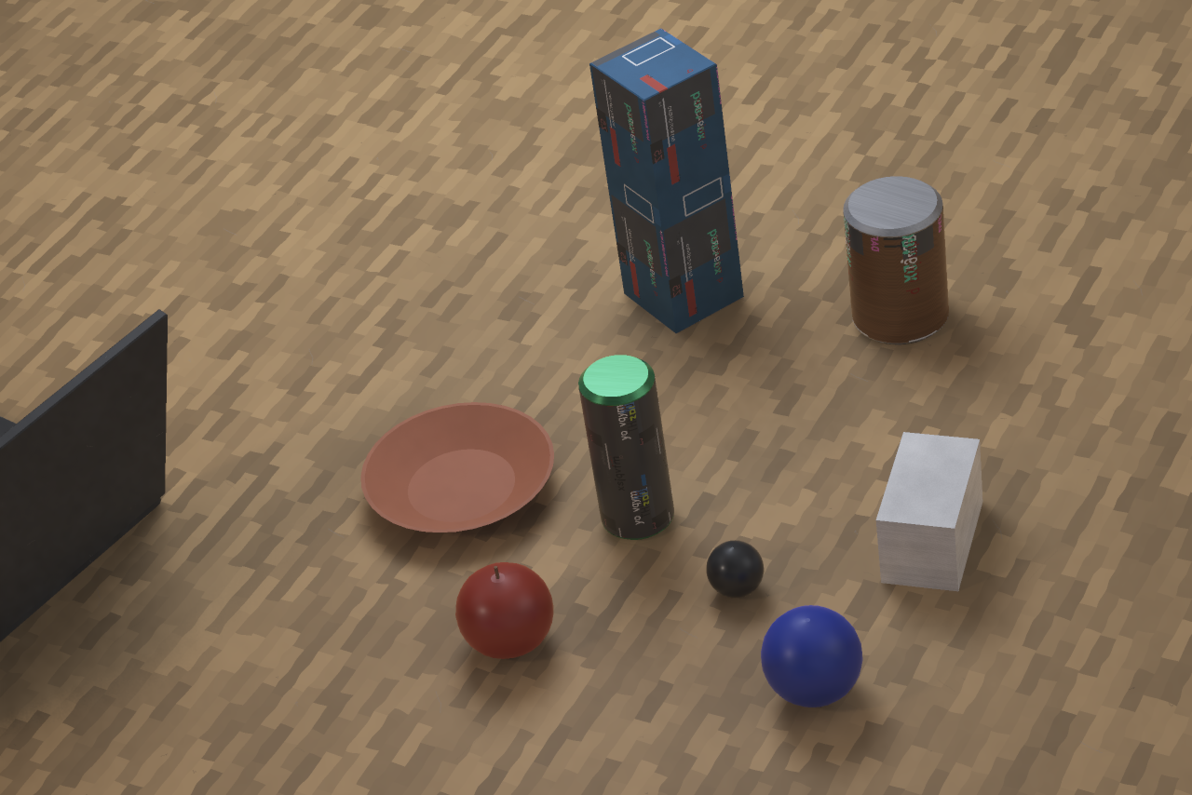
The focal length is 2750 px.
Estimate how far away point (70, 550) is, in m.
1.98
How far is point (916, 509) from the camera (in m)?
1.86
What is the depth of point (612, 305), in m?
2.17
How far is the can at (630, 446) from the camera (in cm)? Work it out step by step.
Actual size ≈ 5.2 cm
Edges: (589, 453), (664, 441)
Size in the image = √((664 − 589)² + (453 − 441)²) = 76 px
Depth = focal length × actual size ÷ size in the image = 2750 × 5.2 ÷ 76 = 188.2 cm
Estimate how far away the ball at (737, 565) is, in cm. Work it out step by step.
Actual size ≈ 3.9 cm
Edges: (714, 589), (755, 548)
Size in the image = √((755 − 714)² + (589 − 548)²) = 58 px
Depth = focal length × actual size ÷ size in the image = 2750 × 3.9 ÷ 58 = 184.9 cm
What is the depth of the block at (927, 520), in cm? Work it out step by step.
Actual size ≈ 10.8 cm
Edges: (920, 587), (937, 436)
Size in the image = √((937 − 920)² + (587 − 436)²) = 152 px
Depth = focal length × actual size ÷ size in the image = 2750 × 10.8 ÷ 152 = 195.4 cm
